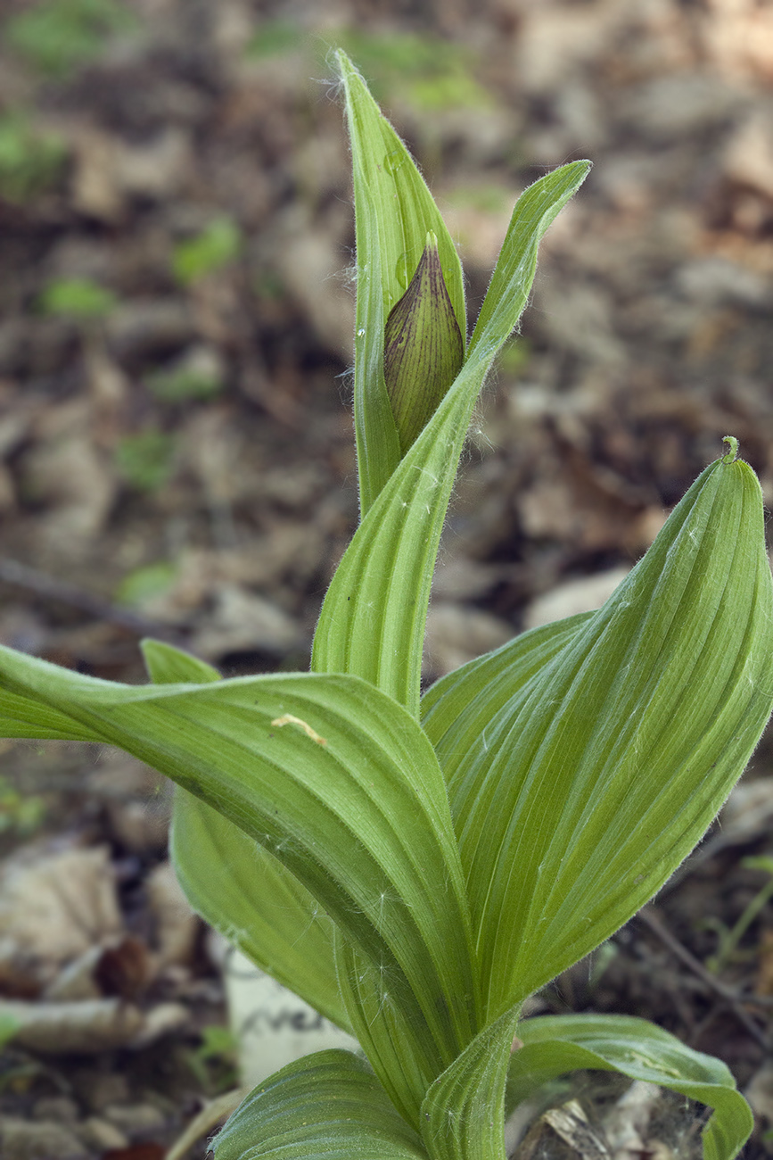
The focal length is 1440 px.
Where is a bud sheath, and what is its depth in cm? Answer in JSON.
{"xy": [421, 347], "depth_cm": 19.7}
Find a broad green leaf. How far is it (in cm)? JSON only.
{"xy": [414, 525], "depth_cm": 19.4}
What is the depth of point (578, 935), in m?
0.19
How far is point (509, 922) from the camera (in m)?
0.20
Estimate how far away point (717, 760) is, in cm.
18.7
